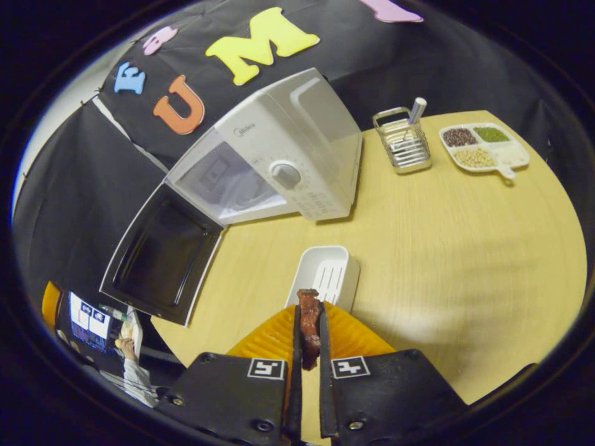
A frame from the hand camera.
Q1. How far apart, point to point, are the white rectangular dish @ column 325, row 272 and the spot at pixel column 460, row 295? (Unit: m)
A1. 0.184 meters.

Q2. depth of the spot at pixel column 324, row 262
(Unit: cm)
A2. 27.3 centimeters.

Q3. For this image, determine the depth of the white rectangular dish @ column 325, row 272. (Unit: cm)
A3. 26.3 centimeters.

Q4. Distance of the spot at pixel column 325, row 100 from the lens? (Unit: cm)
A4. 28.4 centimeters.

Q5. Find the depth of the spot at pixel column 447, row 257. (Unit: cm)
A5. 19.4 centimeters.

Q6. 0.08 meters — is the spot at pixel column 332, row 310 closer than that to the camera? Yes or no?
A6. No.

